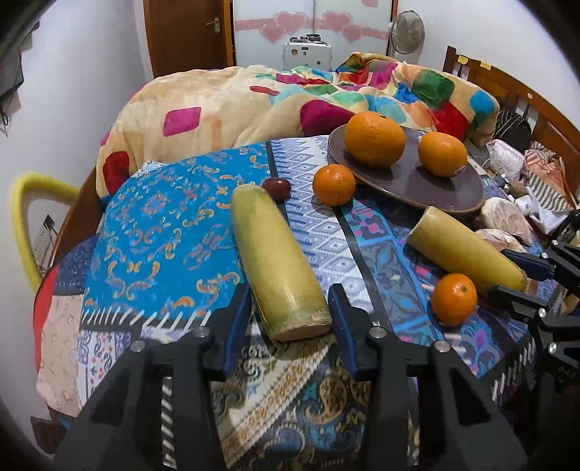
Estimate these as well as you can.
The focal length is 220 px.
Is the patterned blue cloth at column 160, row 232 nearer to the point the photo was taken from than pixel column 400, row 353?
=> No.
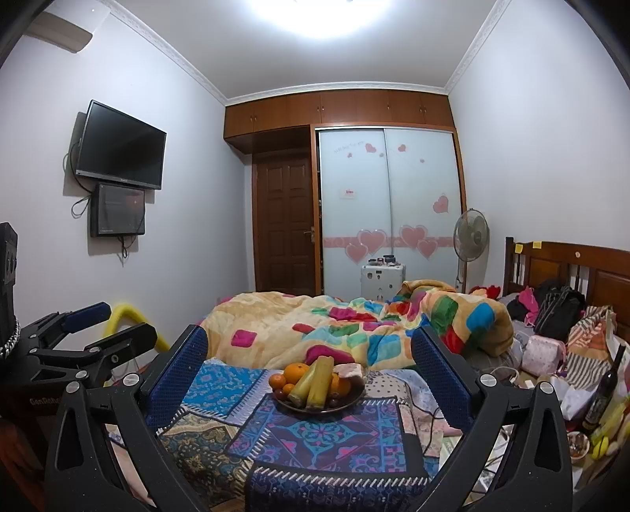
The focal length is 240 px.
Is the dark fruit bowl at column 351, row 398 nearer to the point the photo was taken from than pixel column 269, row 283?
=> Yes.
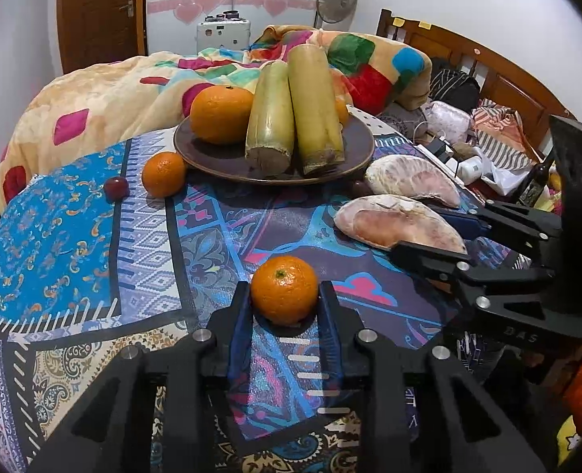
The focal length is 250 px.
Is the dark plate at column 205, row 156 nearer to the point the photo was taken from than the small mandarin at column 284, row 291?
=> No.
